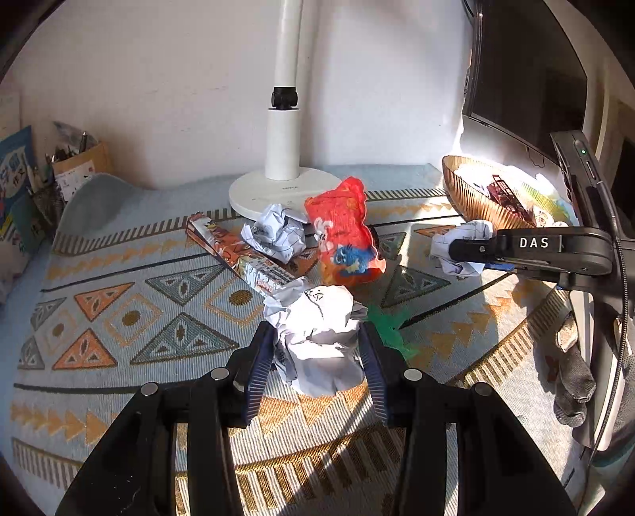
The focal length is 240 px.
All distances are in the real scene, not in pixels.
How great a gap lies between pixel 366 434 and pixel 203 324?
132 millimetres

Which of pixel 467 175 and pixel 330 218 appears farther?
pixel 467 175

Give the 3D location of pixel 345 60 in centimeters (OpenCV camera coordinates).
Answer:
(4.8, -32.5, 28.3)

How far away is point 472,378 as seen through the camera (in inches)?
5.41

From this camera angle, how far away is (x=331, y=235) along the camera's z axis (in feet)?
0.604

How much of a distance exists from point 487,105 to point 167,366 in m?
0.568

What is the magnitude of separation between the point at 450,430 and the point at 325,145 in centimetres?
41.5

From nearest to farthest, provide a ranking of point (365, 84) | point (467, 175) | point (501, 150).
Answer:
point (467, 175) → point (365, 84) → point (501, 150)

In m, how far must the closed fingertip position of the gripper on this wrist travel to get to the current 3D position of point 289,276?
0.060

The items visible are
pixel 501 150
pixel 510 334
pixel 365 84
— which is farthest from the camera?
pixel 501 150

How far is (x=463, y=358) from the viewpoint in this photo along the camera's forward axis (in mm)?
151

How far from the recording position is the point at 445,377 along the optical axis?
13.9 cm

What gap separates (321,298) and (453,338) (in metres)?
0.127

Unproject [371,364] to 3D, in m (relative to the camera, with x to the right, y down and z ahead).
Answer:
(0.022, 0.038, 0.087)

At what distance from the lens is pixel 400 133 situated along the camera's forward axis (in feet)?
1.319

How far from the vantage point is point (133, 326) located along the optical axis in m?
0.149

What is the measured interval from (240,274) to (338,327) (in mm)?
115

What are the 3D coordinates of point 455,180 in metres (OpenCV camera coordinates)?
(0.180, -0.109, 0.263)

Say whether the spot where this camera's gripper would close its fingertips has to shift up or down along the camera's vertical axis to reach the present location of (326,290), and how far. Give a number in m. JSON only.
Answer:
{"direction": "up", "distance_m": 0.023}

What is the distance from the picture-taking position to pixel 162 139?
27.8cm

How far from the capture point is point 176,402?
0.062 meters

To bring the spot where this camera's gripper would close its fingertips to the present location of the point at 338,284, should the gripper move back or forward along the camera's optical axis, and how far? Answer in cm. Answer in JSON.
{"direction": "forward", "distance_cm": 5.5}

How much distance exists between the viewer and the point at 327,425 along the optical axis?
4.62 inches

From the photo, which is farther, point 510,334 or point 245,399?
point 510,334

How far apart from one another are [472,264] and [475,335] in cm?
5.9

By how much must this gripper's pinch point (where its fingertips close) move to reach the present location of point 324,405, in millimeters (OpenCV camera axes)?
(6, 48, -4)

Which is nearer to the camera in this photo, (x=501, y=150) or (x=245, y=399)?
(x=245, y=399)
